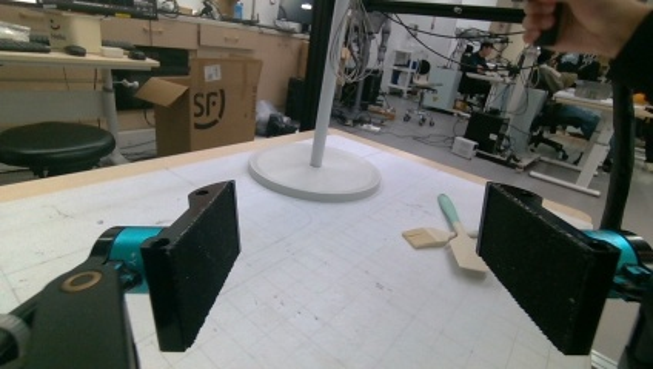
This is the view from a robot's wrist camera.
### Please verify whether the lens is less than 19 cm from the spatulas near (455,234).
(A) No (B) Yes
(A)

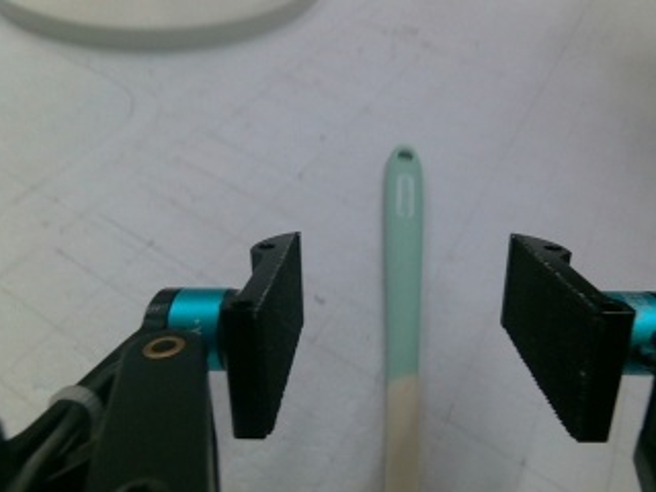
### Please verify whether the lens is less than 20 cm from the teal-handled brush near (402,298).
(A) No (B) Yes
(B)

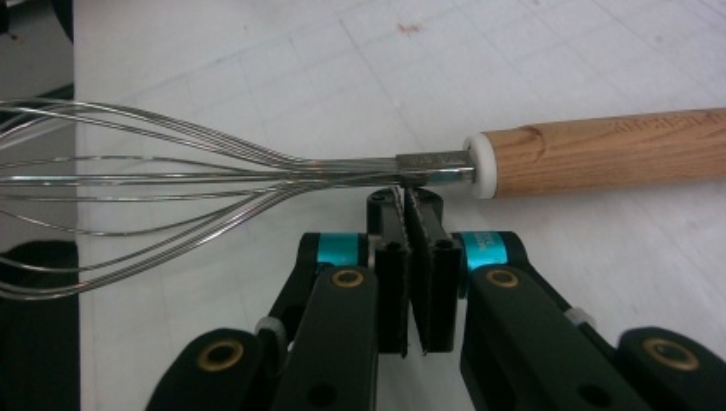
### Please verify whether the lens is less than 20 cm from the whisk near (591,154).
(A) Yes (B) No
(A)

